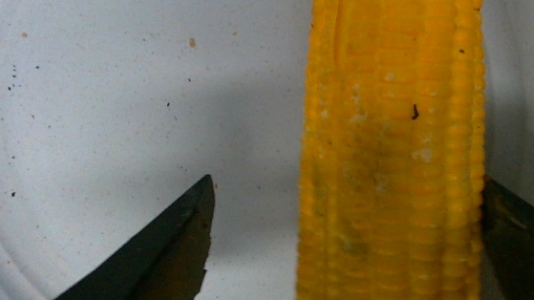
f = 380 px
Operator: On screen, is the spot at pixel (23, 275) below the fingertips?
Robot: yes
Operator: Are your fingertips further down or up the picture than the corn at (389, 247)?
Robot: up
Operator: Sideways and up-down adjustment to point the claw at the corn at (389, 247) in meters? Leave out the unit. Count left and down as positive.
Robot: [-0.011, +0.002]
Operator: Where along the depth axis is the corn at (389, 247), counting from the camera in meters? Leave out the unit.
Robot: 0.085
